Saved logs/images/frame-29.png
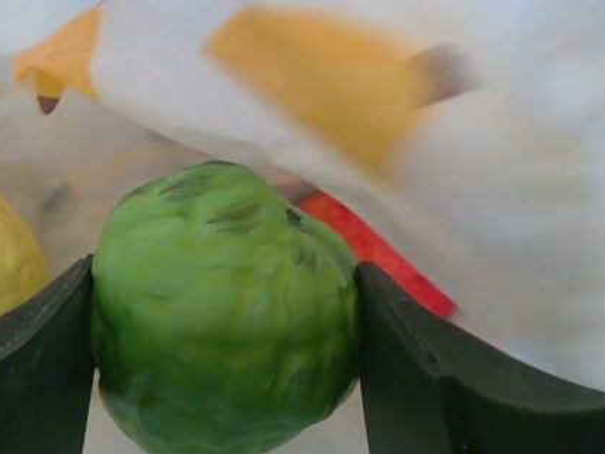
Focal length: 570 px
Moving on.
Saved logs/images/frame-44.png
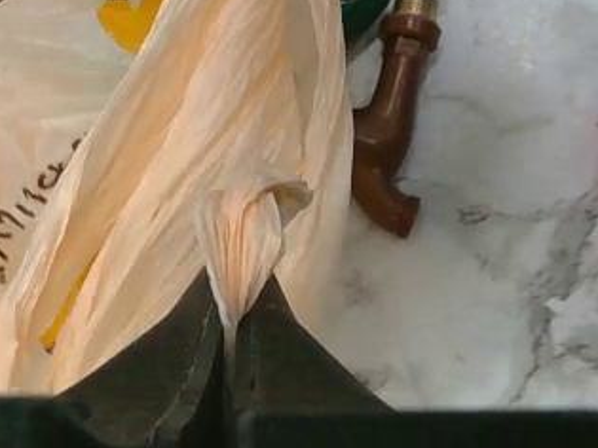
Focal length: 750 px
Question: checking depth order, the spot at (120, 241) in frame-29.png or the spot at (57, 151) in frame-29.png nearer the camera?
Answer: The spot at (120, 241) in frame-29.png.

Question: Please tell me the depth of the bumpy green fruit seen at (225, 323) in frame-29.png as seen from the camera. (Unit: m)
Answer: 0.11 meters.

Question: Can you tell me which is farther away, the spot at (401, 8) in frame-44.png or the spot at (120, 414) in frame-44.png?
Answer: The spot at (401, 8) in frame-44.png.

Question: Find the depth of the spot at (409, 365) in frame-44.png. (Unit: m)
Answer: 0.33 meters.

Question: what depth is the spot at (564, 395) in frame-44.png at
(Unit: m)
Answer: 0.32 meters.

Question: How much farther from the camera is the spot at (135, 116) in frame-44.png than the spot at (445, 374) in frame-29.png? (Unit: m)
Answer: 0.11 meters.

